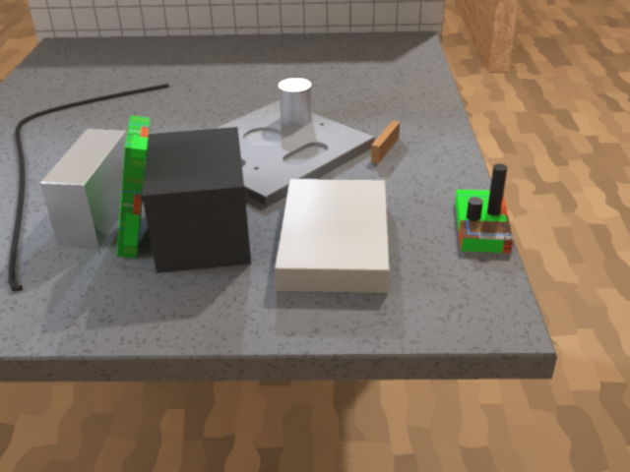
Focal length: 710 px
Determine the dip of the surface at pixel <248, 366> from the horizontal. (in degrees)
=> roughly 90 deg
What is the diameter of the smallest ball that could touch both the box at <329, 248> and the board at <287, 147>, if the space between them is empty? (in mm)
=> roughly 12 mm
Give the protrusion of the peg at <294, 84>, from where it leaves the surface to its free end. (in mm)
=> roughly 48 mm
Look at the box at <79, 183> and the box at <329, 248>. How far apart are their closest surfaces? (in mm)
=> roughly 177 mm
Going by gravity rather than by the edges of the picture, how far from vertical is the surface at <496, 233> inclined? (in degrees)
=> roughly 90 deg
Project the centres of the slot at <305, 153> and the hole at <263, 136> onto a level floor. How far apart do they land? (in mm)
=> roughly 70 mm
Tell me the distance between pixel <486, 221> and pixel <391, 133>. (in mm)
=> roughly 202 mm
